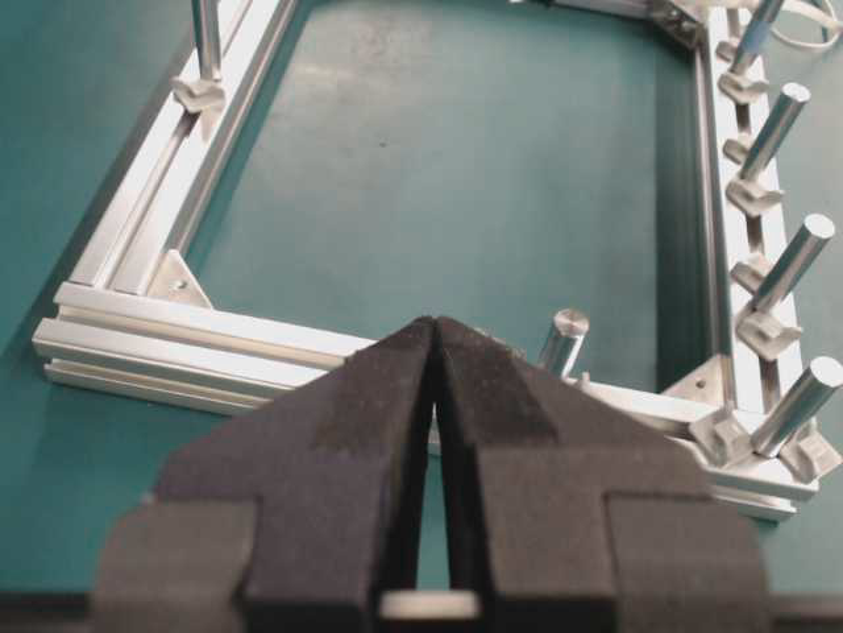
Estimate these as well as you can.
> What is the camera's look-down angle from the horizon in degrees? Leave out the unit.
53
